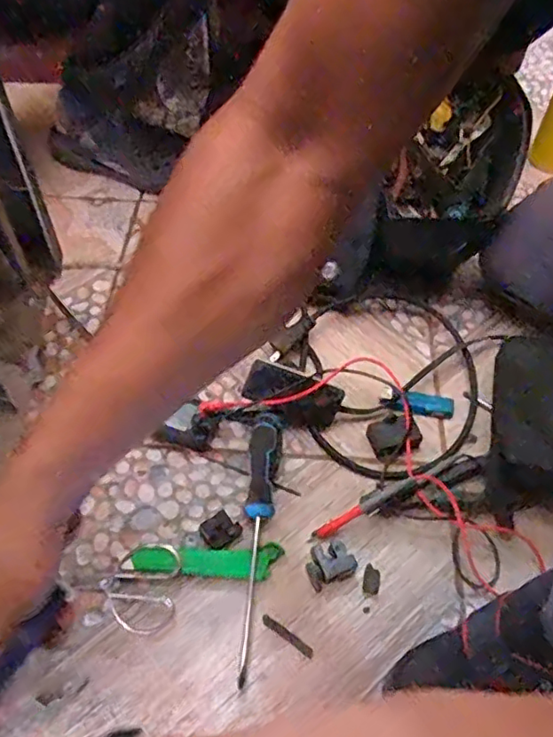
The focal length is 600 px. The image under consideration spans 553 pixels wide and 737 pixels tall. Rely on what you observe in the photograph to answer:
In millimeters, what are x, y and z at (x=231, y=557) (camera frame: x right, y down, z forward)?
(-43, 178, 562)

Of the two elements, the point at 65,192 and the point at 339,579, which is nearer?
the point at 339,579

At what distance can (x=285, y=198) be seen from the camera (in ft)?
1.054

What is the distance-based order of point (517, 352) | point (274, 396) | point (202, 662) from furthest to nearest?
point (517, 352)
point (274, 396)
point (202, 662)

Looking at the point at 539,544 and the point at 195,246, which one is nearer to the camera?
the point at 195,246

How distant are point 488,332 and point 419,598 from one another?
1.101ft

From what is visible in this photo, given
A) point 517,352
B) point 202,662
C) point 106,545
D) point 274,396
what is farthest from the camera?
point 517,352

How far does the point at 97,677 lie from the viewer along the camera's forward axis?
49.6cm

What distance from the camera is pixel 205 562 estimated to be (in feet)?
1.825

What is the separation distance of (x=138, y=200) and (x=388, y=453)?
526 millimetres

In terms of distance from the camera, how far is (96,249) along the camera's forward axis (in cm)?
82.0

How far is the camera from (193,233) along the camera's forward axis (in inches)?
12.85

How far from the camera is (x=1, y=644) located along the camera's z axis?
1.040ft

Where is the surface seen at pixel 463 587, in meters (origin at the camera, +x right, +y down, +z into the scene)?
(0.172, 0.202, 0.550)

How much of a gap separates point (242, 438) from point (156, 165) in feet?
1.571

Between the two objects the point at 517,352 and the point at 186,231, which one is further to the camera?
the point at 517,352

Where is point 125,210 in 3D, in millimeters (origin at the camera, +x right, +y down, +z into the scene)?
(-216, -225, 864)

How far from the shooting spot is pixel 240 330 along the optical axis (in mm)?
339

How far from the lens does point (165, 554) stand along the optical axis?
54.7 centimetres

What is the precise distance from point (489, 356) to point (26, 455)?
557mm

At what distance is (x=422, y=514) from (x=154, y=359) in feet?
1.191

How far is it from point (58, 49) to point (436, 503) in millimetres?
728

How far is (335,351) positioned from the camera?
0.738 metres
